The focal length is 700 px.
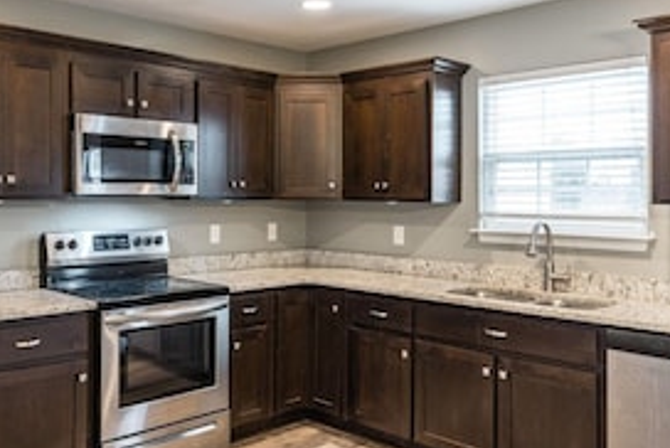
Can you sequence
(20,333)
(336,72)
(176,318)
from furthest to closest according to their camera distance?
(336,72) > (176,318) > (20,333)

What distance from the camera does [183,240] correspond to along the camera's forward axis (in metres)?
4.63

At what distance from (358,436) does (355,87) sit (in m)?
2.25

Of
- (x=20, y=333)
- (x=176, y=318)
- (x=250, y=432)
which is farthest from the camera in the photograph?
(x=250, y=432)

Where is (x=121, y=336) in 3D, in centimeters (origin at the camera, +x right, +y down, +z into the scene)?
(-107, 55, 340)

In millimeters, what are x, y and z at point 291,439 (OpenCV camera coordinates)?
(-278, 1302, 4273)

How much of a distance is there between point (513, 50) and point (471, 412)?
2134mm

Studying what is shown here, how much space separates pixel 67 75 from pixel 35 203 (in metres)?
0.74

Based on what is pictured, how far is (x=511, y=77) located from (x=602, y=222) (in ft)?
3.34

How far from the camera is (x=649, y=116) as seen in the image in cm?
357

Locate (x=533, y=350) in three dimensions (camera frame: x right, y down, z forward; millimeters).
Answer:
(929, 601, 3474)

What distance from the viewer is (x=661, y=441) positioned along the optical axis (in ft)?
10.1

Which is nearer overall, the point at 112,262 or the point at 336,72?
the point at 112,262

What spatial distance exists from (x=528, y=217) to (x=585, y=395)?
126 centimetres

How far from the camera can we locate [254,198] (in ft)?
15.5

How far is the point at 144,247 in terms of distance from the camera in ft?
14.2

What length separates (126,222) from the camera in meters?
4.27

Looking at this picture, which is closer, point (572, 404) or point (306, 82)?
point (572, 404)

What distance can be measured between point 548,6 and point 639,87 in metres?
0.72

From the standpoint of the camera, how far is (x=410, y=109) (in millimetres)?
4462

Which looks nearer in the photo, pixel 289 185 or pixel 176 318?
pixel 176 318

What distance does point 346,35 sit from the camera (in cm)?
501

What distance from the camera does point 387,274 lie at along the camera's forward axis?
16.0ft
